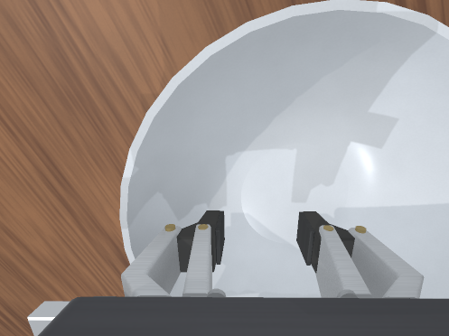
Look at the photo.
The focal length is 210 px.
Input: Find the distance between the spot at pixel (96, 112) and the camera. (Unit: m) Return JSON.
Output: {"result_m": 0.140}
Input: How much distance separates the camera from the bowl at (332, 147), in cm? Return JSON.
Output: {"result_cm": 12.9}
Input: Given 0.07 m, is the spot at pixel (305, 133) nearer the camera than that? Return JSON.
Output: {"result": false}
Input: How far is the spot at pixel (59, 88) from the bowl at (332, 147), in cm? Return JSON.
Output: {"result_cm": 16.5}
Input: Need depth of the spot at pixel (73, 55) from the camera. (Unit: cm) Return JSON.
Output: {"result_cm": 13.3}
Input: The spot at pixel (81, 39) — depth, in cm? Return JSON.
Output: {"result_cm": 13.1}
